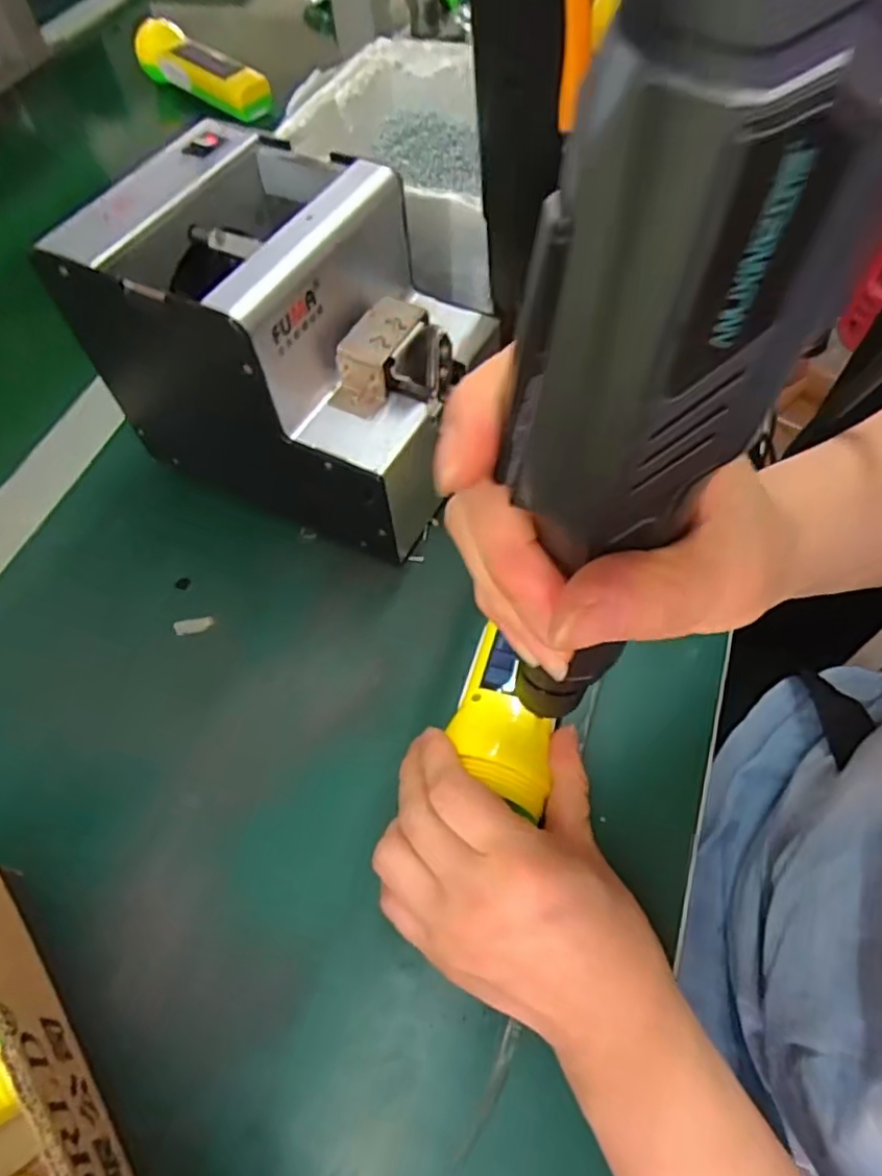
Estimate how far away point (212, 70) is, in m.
0.658
